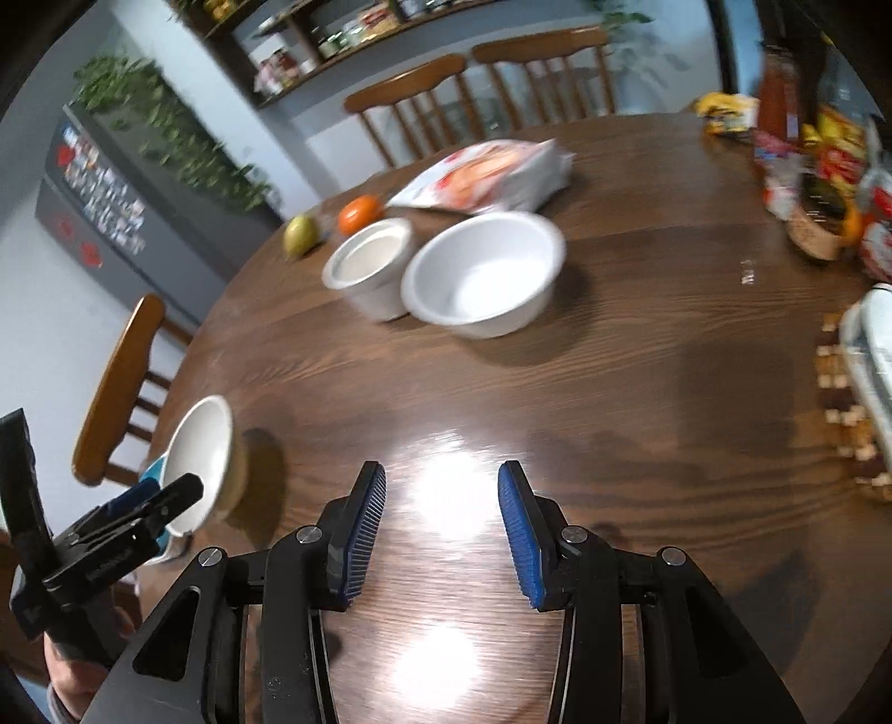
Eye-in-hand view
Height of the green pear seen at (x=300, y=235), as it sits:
5.4 cm
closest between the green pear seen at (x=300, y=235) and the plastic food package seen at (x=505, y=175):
the plastic food package
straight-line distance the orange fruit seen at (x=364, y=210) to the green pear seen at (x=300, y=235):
13.3 cm
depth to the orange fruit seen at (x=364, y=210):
38.6 cm
